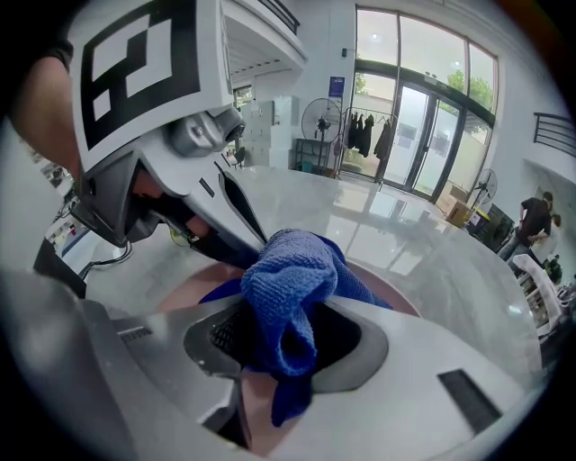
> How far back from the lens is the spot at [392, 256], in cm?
19.9 cm
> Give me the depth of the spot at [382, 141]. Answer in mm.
2204 mm
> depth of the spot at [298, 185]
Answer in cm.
40.9 cm
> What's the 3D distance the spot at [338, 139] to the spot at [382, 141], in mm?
982 mm
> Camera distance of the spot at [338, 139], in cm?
223.6 cm
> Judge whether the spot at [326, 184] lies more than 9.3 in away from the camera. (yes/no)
yes
